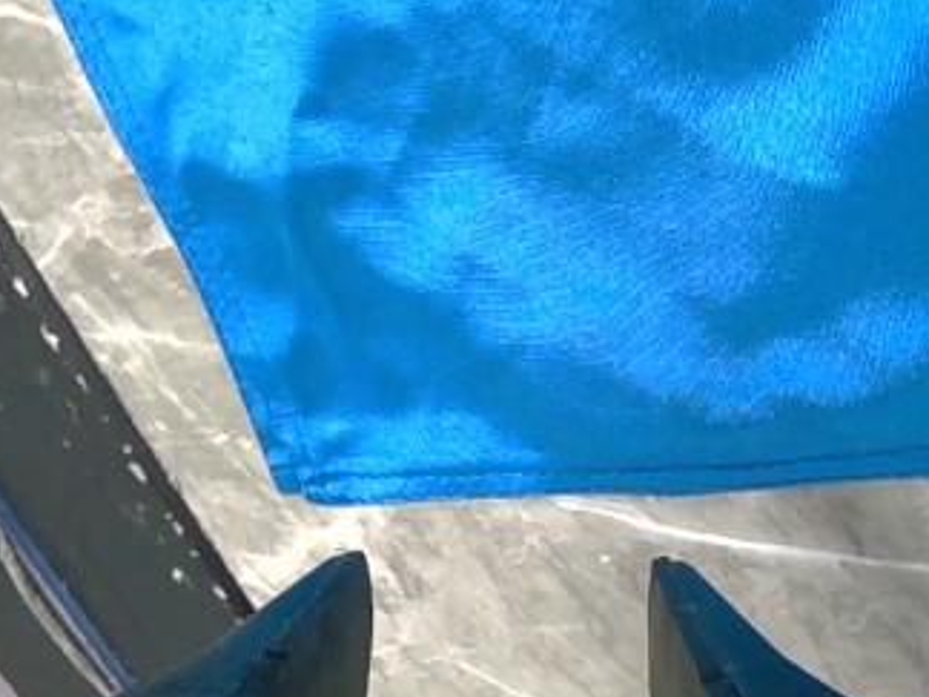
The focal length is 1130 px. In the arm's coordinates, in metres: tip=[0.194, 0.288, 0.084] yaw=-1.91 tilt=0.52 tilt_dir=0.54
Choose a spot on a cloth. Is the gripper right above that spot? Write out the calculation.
Cloth: at (600, 124)
Where the gripper would land: (671, 365)
Offset right in the image ≈ -0.015 m
Offset up in the image ≈ 0.041 m
Image right, in the arm's axes = (cos(yaw), sin(yaw)) = (cos(-1.91), sin(-1.91)) = (-0.333, -0.943)
Image up, in the arm's axes = (-sin(yaw), cos(yaw)) = (0.943, -0.333)
Move = offset right · image right + offset up · image up = -0.015 · (-0.333, -0.943) + 0.041 · (0.943, -0.333) = (0.044, 0.000) m
Target = tip + move = (0.194, 0.288) + (0.044, 0.000) = (0.238, 0.288) m
Distance to move = √(0.044² + 0.000²) = 0.044 m
Lined up (within 0.02 m)? 0.044 ≥ 0.02, so no
